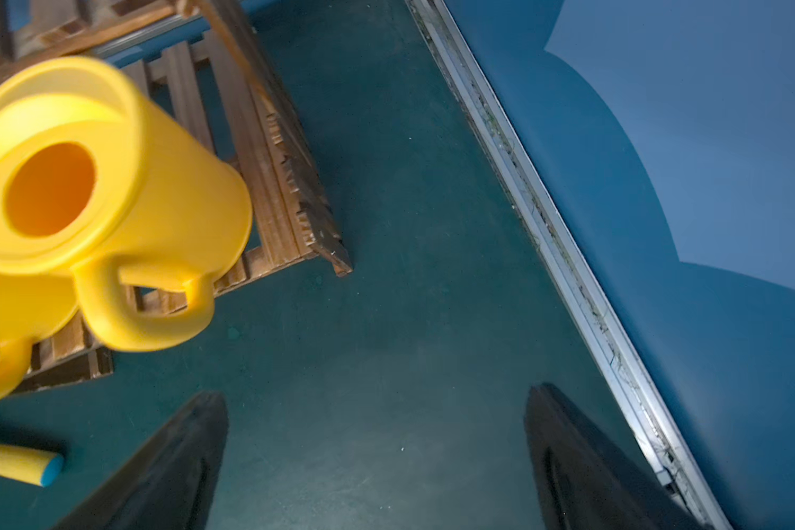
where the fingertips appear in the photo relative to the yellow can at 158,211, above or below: below
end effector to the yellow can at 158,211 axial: 8.6 cm
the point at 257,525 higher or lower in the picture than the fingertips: lower
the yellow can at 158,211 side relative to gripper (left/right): left
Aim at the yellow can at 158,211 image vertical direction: up
